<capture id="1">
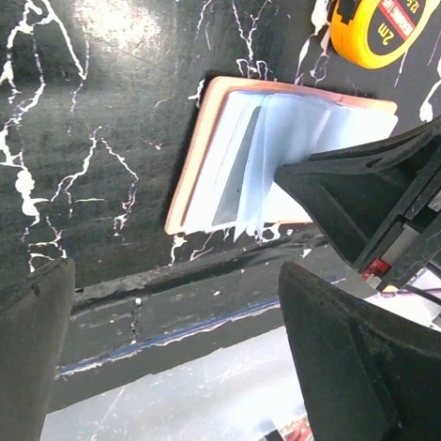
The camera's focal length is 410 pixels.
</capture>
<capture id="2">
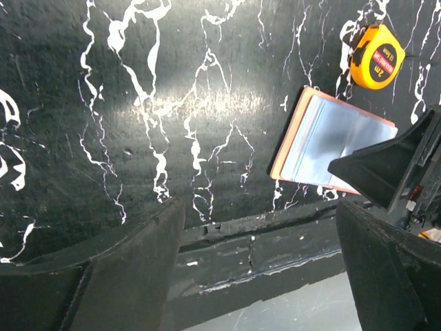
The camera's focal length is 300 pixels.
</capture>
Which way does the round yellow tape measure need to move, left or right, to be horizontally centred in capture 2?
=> left
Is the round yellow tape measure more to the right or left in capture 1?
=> right
